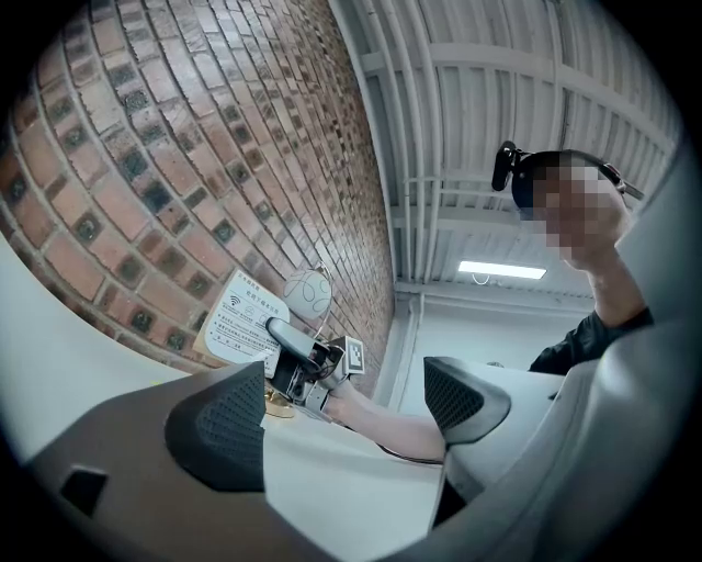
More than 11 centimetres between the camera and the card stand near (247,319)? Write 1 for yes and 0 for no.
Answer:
1
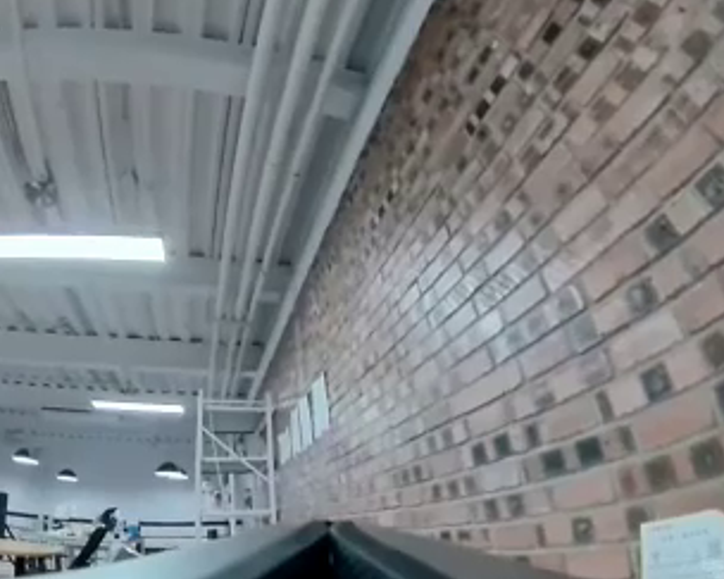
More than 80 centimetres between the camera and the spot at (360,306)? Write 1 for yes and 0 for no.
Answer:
1
